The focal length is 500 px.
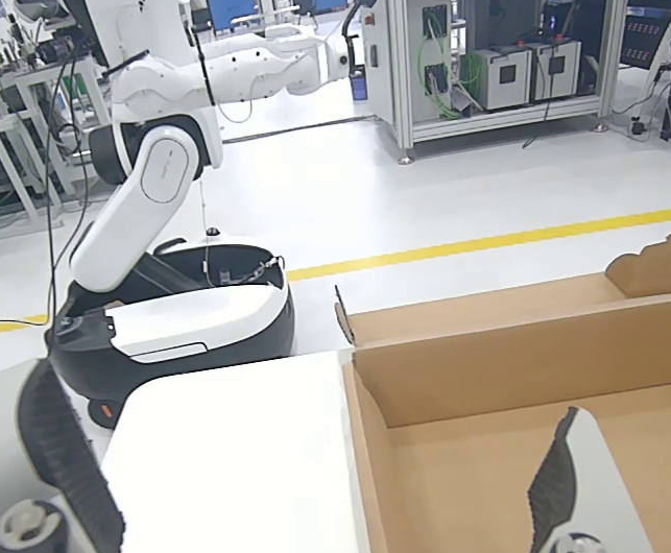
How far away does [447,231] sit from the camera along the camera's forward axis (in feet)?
7.474

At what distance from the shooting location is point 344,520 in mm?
312

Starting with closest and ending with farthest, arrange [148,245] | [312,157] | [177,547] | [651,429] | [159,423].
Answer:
[177,547] → [651,429] → [159,423] → [148,245] → [312,157]

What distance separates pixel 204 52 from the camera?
111.8 cm

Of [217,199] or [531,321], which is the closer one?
[531,321]

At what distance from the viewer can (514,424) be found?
0.357m

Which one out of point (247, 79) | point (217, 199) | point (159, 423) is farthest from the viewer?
point (217, 199)

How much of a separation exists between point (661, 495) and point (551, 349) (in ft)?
0.386

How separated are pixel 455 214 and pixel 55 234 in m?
2.279

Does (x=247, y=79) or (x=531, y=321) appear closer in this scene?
(x=531, y=321)

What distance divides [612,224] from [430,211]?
2.499 ft

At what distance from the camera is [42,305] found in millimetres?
2241

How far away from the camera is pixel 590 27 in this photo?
311.1cm

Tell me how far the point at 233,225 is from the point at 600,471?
2674 mm

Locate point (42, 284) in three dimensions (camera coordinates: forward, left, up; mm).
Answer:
(2421, 1451, -24)

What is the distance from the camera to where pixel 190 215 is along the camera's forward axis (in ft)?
9.506

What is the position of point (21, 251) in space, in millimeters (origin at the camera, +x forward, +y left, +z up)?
(2799, 1783, 155)

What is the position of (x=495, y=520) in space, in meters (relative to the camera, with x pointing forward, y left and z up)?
(0.285, -0.099, -0.146)

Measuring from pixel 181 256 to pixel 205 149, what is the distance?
0.447 metres

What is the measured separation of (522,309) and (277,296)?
0.921 m

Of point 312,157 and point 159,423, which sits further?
point 312,157

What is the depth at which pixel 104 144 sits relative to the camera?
1.281m

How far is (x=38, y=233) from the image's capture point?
298.7 centimetres
